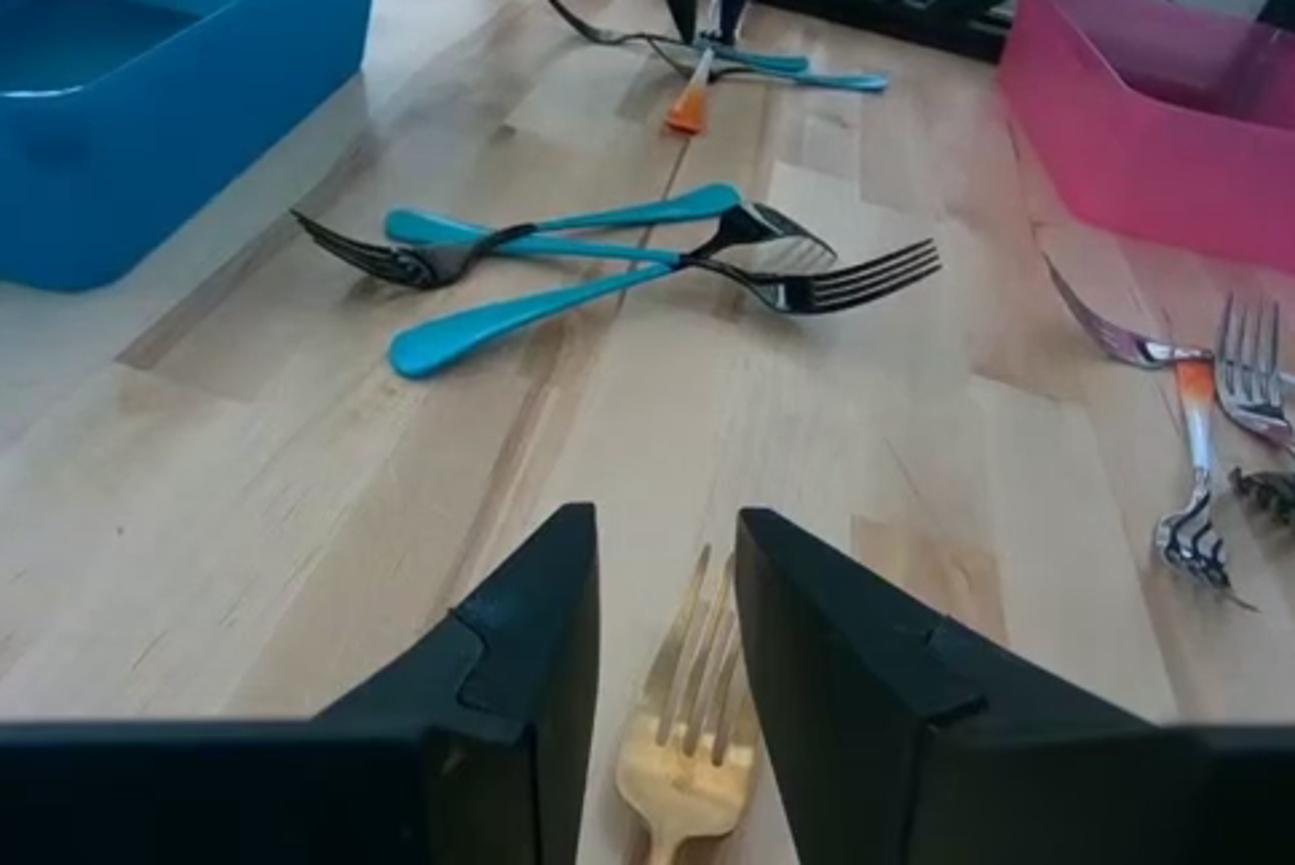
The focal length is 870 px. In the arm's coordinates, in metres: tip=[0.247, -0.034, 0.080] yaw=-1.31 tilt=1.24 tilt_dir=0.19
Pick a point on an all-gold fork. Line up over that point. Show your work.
All-gold fork: at (683, 705)
Where the gripper would land: (547, 859)
Gap right in the picture ~ 0.029 m
Gap up in the picture ~ 0.036 m
Picture right, in the arm's axes = (cos(yaw), sin(yaw)) = (cos(-1.31), sin(-1.31)) = (0.258, -0.966)
Picture up, in the arm's axes = (-sin(yaw), cos(yaw)) = (0.966, 0.258)
Move = gap right * picture right + gap up * picture up = 0.029 * (0.258, -0.966) + 0.036 * (0.966, 0.258) = (0.042, -0.019) m
New position = tip + move = (0.247, -0.034) + (0.042, -0.019) = (0.289, -0.053) m
Length of the move = sqrt(0.042**2 + (-0.019)**2) = 0.046 m
Lined up to begin with (within 0.02 m)? 0.046 >= 0.02, so no
